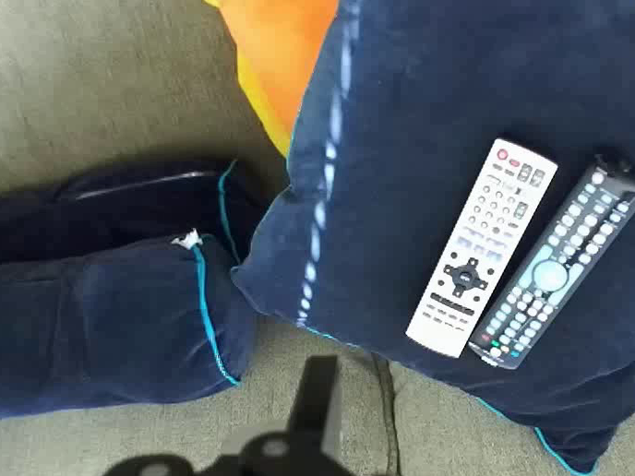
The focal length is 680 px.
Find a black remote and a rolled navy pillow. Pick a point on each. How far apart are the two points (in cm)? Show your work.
Black remote: at (562, 259), depth ≈ 52.9 cm
Rolled navy pillow: at (5, 341), depth ≈ 65.2 cm
Difference in the image plane ≈ 51.1 cm
Depth difference = 65.2 − 52.9 = 12.3 cm
Distance = √(difference in the image plane² + depth difference²) = √(51.1² + 12.3²) = 52.6 cm
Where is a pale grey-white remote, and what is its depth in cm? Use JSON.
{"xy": [482, 245], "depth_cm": 54.3}
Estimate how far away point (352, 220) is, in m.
0.567
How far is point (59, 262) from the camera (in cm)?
69.2
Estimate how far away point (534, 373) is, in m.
0.616
